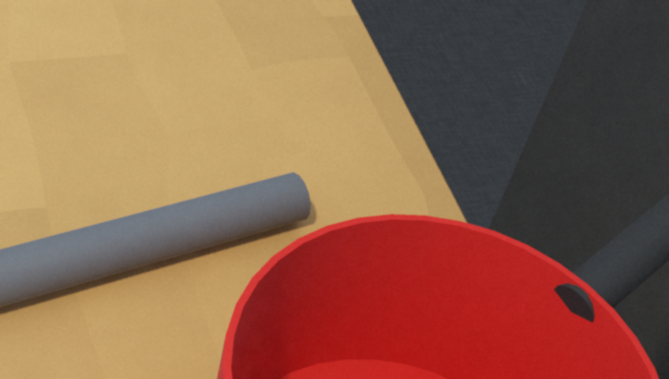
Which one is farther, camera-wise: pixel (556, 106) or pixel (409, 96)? pixel (409, 96)
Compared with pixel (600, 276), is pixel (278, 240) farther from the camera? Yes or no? yes
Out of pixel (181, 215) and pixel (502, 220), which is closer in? pixel (181, 215)
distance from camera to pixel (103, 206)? approx. 0.63 meters
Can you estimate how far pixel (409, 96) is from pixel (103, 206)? approx. 1.40 meters
